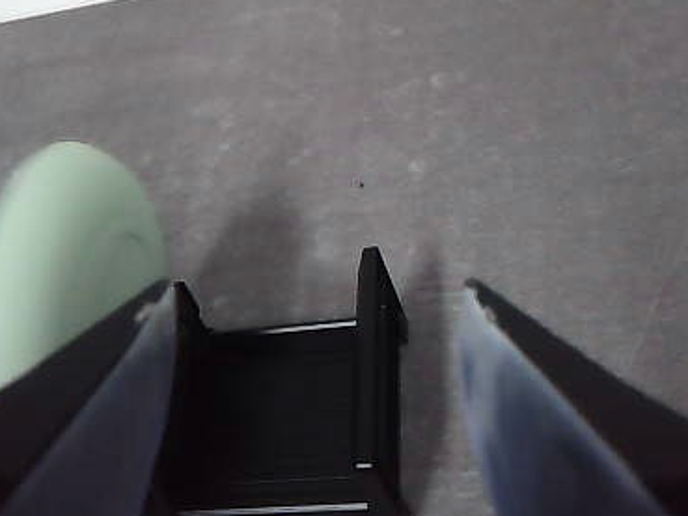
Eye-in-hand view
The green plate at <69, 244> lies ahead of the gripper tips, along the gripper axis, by 19.9 centimetres.
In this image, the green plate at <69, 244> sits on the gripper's left.
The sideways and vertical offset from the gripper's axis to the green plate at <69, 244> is 10.4 centimetres left and 9.7 centimetres down.
